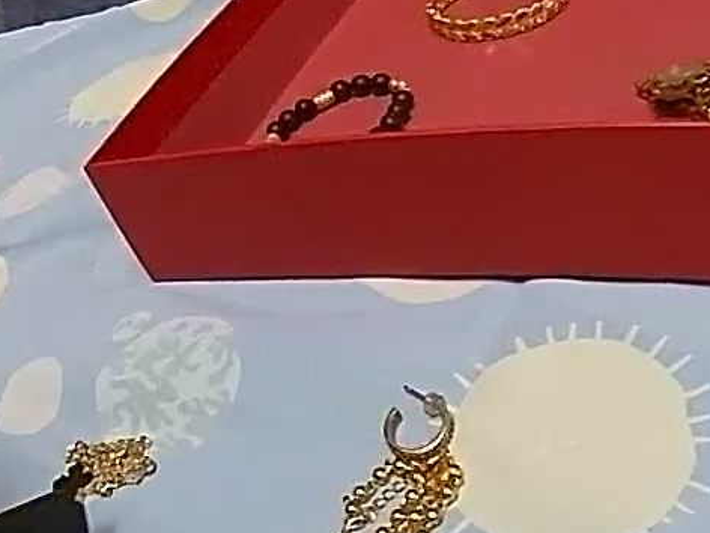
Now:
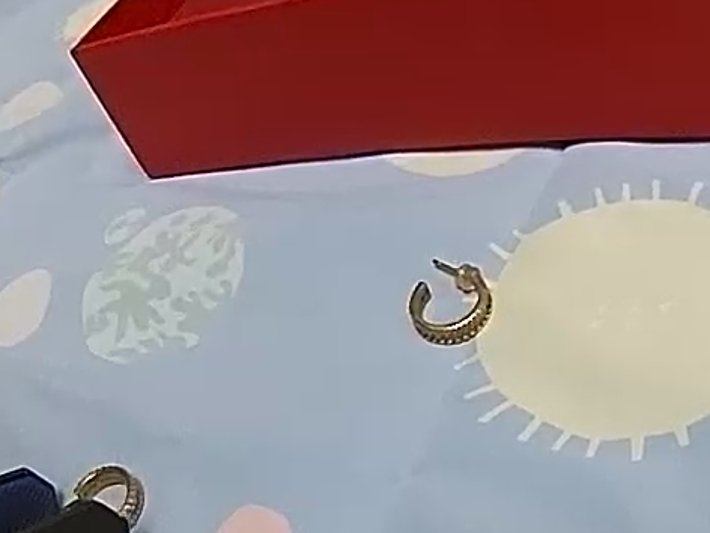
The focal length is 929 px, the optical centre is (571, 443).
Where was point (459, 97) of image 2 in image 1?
[430, 236]
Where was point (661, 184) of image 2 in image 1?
[602, 324]
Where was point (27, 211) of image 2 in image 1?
[39, 302]
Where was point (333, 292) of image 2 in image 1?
[318, 410]
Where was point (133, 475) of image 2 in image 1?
out of view
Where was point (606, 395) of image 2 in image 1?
[546, 516]
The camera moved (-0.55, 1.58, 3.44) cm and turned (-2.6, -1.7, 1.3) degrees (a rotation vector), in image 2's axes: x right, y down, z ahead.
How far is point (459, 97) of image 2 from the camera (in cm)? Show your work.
Same point in image 1: (430, 236)
Lens distortion: too large to triangulate
Depth by eye ≈ 20.7 cm
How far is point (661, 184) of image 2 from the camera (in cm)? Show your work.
Same point in image 1: (602, 324)
Lens distortion: too large to triangulate
Depth by eye ≈ 20.0 cm
